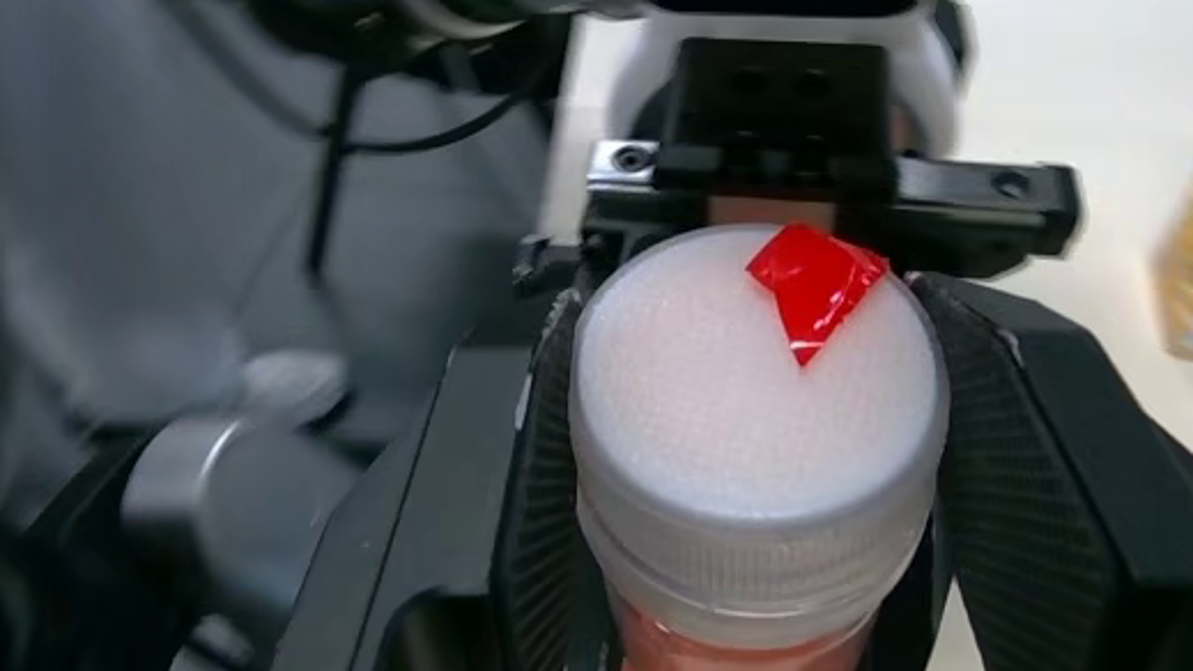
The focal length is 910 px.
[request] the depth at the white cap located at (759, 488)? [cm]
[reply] It's 7.6 cm away.
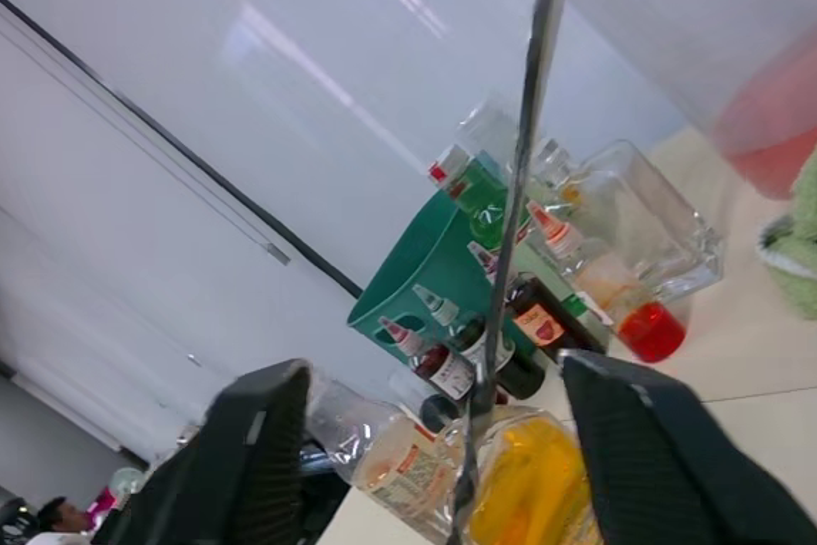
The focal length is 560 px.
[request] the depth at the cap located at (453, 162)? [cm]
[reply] It's 51.2 cm away.
